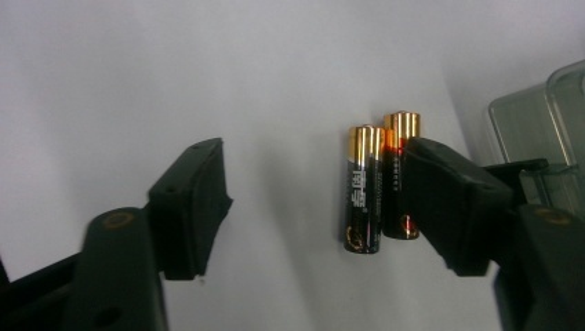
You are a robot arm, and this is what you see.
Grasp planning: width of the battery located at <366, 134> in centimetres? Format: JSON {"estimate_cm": 1.3}
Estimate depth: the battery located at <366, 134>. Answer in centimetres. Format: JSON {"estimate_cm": 11.6}
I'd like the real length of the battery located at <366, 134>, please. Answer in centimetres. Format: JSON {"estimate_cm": 4.9}
